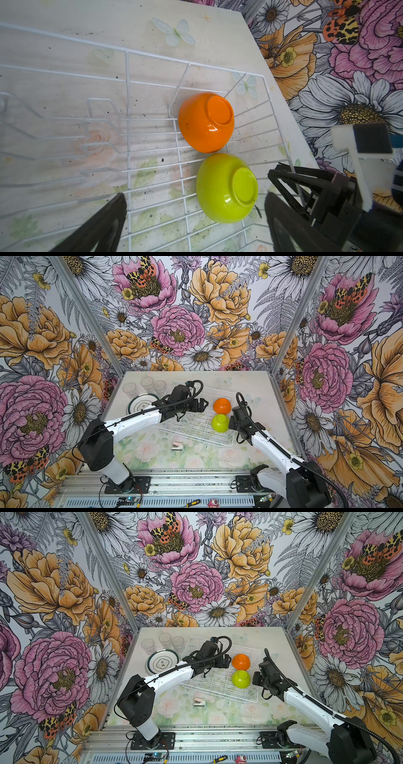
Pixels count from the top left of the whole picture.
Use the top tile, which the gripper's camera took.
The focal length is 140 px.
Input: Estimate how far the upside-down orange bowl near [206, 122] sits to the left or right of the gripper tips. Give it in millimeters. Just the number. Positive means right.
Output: 18
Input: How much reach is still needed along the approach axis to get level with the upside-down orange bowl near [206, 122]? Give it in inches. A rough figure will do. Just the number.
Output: 6
